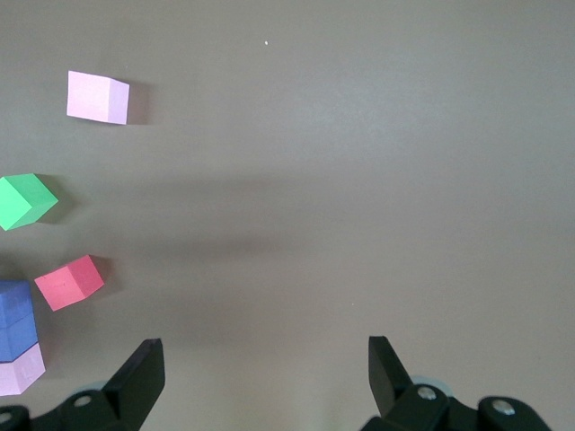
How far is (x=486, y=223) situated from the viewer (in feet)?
1.907

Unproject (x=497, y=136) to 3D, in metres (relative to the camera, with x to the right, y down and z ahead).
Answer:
(0.333, -0.130, 0.553)

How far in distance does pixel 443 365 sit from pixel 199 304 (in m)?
0.460

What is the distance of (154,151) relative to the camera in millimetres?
565

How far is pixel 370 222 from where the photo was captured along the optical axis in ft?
1.916

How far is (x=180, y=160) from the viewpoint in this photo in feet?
1.861

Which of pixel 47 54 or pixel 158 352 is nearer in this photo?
pixel 158 352

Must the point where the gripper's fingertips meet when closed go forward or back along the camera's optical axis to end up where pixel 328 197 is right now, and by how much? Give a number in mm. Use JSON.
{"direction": "forward", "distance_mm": 413}

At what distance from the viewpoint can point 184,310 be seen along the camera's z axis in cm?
62.1

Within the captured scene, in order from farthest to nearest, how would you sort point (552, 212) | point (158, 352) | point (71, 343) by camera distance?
point (71, 343) > point (552, 212) > point (158, 352)

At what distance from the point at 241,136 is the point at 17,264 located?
0.458 meters

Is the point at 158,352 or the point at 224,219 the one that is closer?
the point at 158,352

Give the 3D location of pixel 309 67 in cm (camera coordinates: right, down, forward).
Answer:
(3.1, -23.1, 53.6)

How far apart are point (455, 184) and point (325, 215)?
220 millimetres

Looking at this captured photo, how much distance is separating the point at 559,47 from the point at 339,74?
336 millimetres

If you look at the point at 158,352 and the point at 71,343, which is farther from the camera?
the point at 71,343

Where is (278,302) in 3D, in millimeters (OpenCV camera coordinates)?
(-19, 151, 615)

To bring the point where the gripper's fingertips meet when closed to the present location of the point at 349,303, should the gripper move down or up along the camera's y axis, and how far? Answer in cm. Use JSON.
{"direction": "down", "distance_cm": 9.2}

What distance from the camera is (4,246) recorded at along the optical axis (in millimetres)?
601

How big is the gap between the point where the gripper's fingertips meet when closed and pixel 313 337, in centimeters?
49.4

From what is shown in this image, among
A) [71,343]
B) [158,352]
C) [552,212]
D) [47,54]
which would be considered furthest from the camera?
[71,343]

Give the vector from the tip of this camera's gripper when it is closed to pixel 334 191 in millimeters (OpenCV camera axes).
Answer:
(85, -101, 410)

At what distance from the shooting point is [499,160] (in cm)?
56.1

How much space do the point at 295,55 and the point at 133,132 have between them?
11.23 inches

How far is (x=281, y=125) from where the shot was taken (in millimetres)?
554

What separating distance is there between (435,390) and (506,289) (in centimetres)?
60.9

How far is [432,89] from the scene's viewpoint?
0.540 m
